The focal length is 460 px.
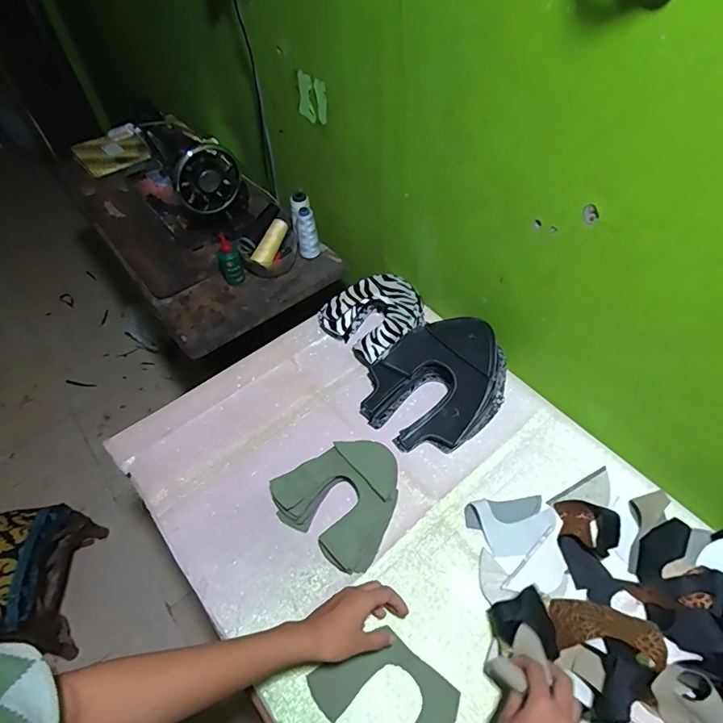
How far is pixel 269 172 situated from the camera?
116.0 cm

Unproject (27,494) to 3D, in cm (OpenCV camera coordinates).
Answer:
(-114.7, 45.5, 157.5)

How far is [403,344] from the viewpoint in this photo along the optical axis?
801 mm

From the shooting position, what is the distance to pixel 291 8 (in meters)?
0.829

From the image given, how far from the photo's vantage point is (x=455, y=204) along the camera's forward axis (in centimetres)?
73.5

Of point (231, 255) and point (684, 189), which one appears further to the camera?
point (231, 255)

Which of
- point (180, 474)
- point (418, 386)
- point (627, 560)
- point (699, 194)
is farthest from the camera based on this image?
point (418, 386)

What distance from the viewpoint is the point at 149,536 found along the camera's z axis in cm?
145.9

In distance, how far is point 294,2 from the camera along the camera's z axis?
0.817 metres

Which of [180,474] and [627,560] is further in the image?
[180,474]

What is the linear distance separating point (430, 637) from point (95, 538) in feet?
4.237

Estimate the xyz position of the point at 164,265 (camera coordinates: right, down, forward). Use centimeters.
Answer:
(-45.3, -22.2, 105.5)

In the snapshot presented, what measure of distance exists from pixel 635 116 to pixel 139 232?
1.071 meters

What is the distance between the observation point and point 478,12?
0.536 meters

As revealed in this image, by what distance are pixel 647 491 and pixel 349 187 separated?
2.480ft

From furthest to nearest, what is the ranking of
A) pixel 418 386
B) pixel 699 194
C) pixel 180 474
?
pixel 418 386
pixel 180 474
pixel 699 194

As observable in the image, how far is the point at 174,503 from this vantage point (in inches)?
27.74

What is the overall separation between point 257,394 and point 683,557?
26.60 inches

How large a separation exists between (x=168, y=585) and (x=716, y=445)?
1.400 m

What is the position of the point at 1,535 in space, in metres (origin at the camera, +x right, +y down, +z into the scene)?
(-0.857, 0.413, 1.092)

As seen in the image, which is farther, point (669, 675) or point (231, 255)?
point (231, 255)

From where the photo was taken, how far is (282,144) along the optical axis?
3.597ft

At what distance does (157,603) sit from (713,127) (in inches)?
62.38
